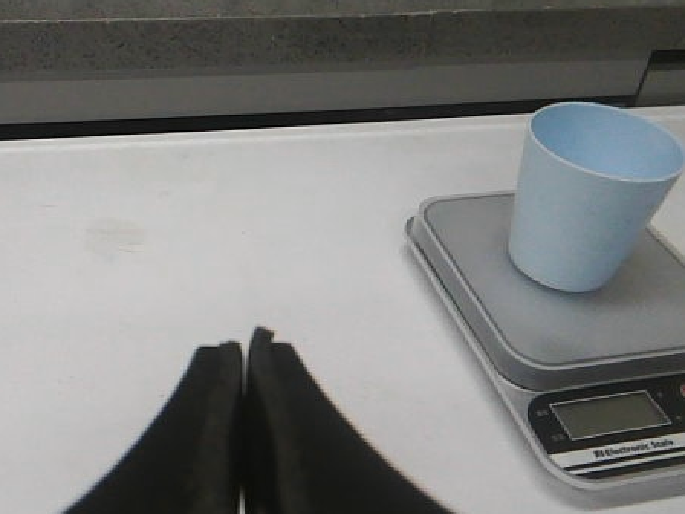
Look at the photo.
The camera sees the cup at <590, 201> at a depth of 36.7 centimetres.
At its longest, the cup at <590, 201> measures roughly 10.2 centimetres.
